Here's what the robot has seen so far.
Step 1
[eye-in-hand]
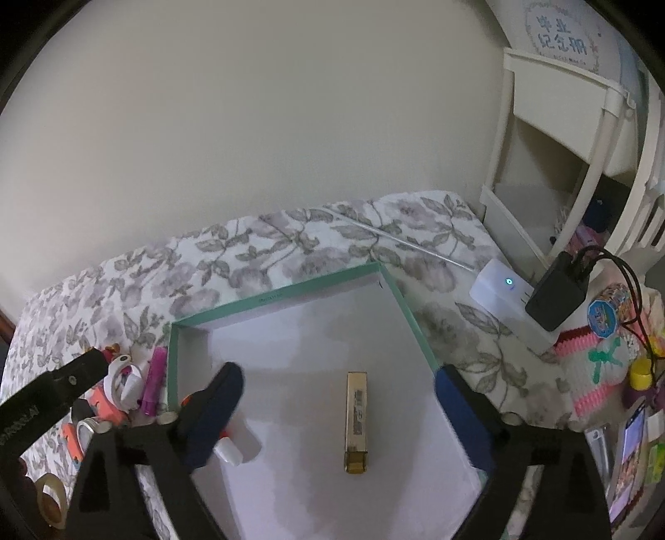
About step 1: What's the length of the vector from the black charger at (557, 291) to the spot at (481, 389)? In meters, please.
0.113
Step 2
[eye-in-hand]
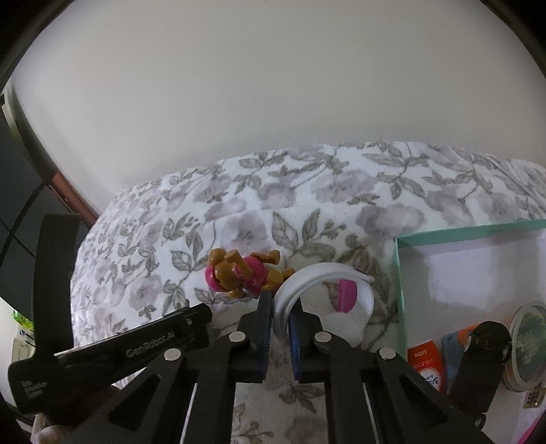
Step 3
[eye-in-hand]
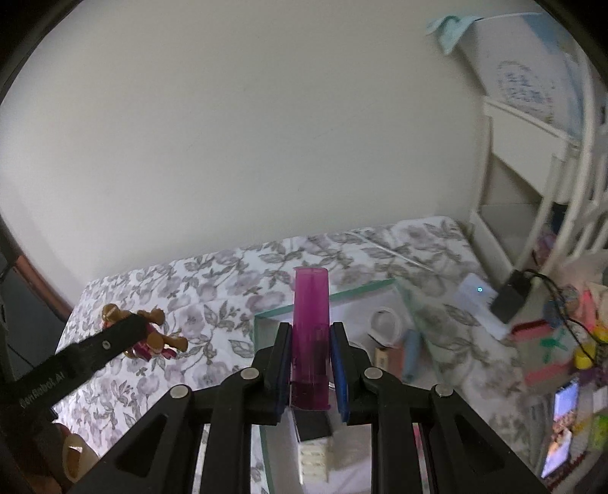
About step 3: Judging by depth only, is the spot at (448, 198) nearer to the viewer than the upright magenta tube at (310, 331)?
no
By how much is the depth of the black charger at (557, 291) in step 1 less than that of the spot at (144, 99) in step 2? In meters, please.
0.166
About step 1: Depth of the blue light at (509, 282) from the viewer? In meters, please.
0.226
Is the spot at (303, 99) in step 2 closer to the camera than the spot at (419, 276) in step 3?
yes
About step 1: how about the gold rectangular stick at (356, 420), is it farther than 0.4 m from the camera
no
